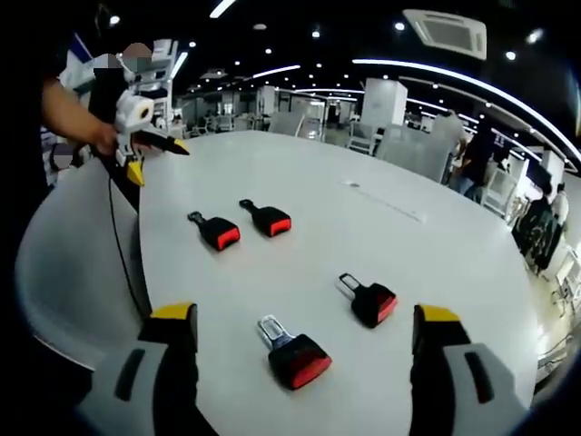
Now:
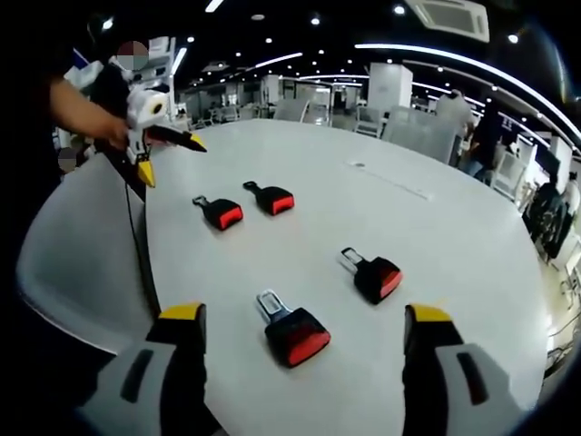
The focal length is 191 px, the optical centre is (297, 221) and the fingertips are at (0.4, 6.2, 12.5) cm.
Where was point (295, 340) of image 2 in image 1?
[298, 365]
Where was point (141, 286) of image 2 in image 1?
[132, 305]
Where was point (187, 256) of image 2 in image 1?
[183, 276]
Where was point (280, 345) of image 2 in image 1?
[283, 370]
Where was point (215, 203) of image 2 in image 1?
[211, 221]
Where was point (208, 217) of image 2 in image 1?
[204, 235]
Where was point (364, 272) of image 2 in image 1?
[361, 297]
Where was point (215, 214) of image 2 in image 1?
[212, 234]
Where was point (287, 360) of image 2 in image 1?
[290, 384]
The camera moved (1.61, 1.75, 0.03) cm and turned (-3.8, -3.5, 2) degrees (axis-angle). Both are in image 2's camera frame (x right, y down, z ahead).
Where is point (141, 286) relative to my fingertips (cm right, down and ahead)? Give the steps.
In image 1: (132, 305)
Lens distortion: too large to triangulate
Depth by eye ≈ 20.1 cm
Right of the camera ≈ -23.2 cm
Down from the camera ≈ 9.7 cm
Offset = (right, down, depth) − fingertips = (-23.2, 9.7, 20.1) − (0.4, 6.2, 12.5) = (-23.6, 3.5, 7.6) cm
Between the fingers? no
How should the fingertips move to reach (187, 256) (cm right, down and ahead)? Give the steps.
In image 1: (183, 276)
Lens distortion: too large to triangulate
Depth by eye ≈ 25.0 cm
Right of the camera ≈ -16.5 cm
Down from the camera ≈ 5.2 cm
Offset = (right, down, depth) − fingertips = (-16.5, 5.2, 25.0) − (0.4, 6.2, 12.5) = (-16.9, -1.0, 12.5) cm
Between the fingers? no
